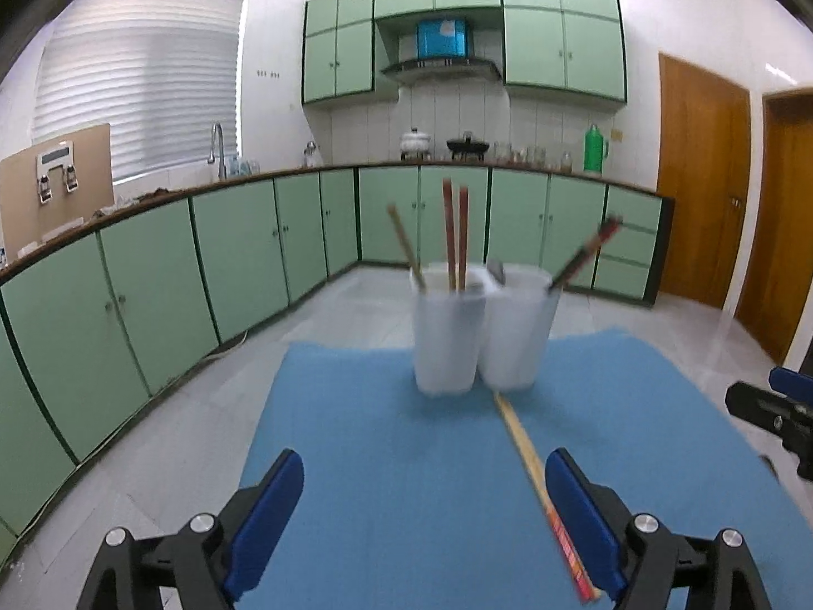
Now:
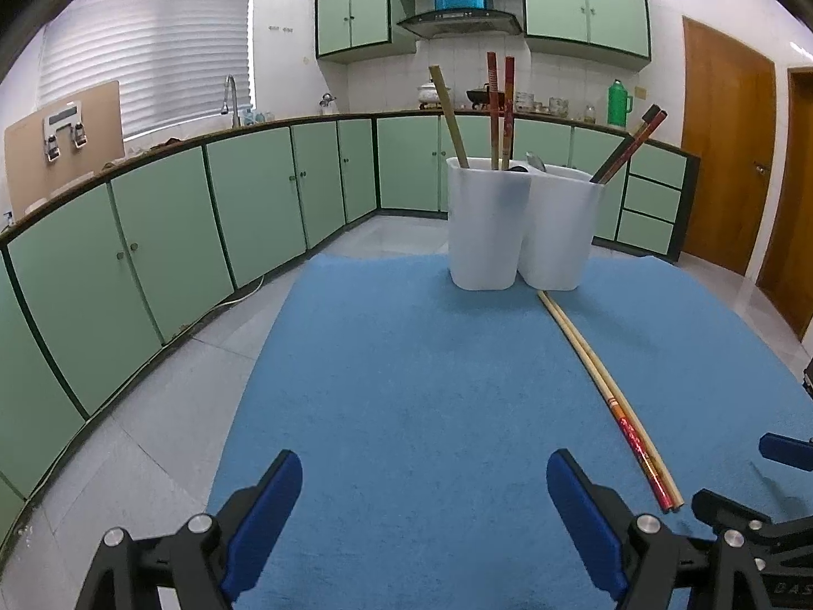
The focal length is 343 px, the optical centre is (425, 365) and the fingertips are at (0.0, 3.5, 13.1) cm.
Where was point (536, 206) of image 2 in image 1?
[491, 319]
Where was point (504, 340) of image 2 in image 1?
[458, 449]
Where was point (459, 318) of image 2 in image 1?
[419, 425]
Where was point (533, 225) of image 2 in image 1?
[489, 336]
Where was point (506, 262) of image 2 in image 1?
[464, 369]
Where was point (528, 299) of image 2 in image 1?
[484, 402]
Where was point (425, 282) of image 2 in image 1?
[391, 384]
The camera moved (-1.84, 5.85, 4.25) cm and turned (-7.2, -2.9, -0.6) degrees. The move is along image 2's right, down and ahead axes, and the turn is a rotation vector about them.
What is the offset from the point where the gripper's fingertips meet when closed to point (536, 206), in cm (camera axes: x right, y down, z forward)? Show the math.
Same point in image 1: (491, 319)
Lens distortion: too large to triangulate
Depth ≈ 27.8 cm
Right of the camera ≈ 10.1 cm
Down from the camera ≈ -14.5 cm
Offset = (right, down, depth) - fingertips = (10.1, -14.5, 27.8) - (0.0, 3.5, 13.1) = (10.1, -18.0, 14.7) cm
Between the fingers? no
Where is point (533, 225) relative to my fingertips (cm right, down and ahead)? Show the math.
Same point in image 1: (489, 336)
Lens distortion: too large to triangulate
Depth ≈ 29.5 cm
Right of the camera ≈ 10.3 cm
Down from the camera ≈ -13.3 cm
Offset = (right, down, depth) - fingertips = (10.3, -13.3, 29.5) - (0.0, 3.5, 13.1) = (10.3, -16.8, 16.4) cm
Between the fingers? no
